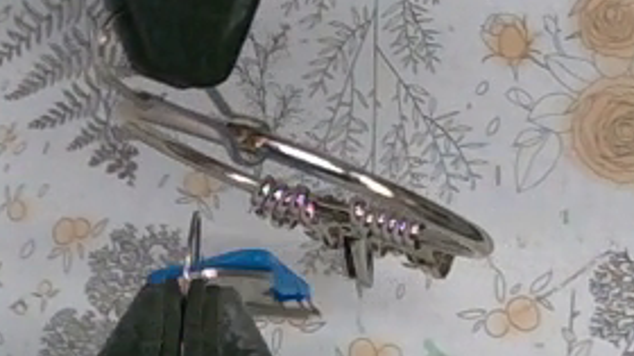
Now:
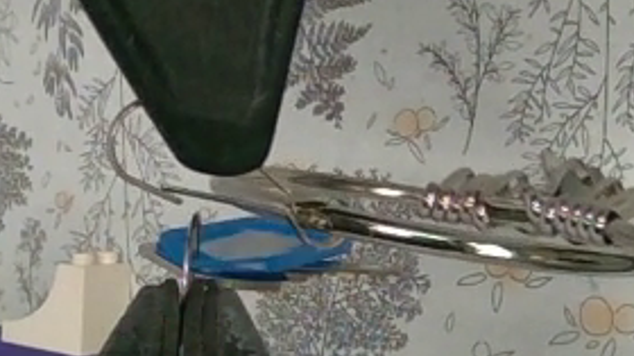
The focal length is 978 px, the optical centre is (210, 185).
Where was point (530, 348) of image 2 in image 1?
out of view
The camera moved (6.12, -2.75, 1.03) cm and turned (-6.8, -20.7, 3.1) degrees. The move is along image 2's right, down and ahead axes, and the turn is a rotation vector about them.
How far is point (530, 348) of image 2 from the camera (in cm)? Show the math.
Same point in image 1: out of view, so can't triangulate
Depth ≈ 33.2 cm
